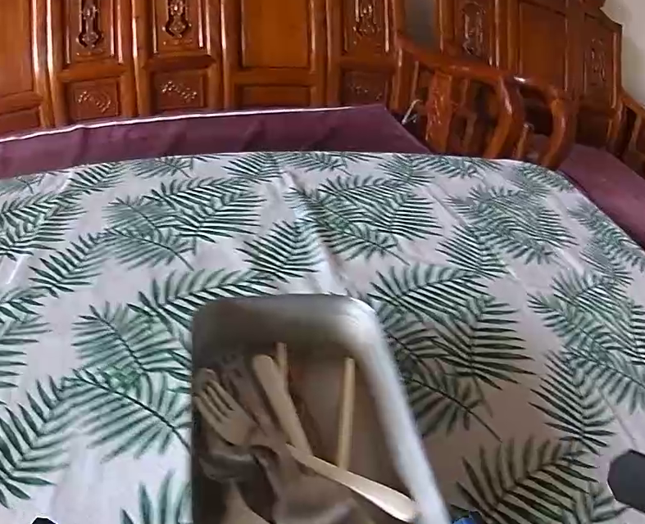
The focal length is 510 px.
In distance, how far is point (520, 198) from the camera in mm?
679

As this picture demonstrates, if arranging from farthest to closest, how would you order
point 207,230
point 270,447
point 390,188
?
point 390,188 > point 207,230 > point 270,447

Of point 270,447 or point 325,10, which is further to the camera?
point 325,10

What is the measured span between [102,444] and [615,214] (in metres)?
1.071

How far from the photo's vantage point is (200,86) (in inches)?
47.74

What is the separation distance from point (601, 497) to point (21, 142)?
4.115 ft

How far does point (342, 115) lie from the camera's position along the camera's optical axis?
1.231m

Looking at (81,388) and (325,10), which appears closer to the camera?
(81,388)

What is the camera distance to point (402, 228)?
21.50 inches

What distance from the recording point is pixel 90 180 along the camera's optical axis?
0.595 metres

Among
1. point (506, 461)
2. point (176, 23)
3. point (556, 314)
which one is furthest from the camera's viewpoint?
point (176, 23)

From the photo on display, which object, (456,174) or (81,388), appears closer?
(81,388)

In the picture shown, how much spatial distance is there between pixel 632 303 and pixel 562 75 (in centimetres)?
117.8

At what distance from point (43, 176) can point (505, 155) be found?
75.4cm

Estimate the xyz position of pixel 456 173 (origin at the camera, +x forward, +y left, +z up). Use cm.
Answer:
(71.3, -19.4, 13.4)

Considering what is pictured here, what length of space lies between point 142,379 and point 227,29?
3.590 feet

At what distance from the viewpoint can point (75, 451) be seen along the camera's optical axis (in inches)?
10.62

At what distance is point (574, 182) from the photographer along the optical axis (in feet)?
3.414

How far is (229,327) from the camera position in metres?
0.333

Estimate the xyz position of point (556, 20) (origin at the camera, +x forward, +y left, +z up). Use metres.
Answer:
(1.331, -0.735, 0.794)

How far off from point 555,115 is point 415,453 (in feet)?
2.768

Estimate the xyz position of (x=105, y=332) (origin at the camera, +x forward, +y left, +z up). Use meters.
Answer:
(0.362, 0.167, -0.050)

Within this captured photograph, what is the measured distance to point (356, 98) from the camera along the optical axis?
1.315 m
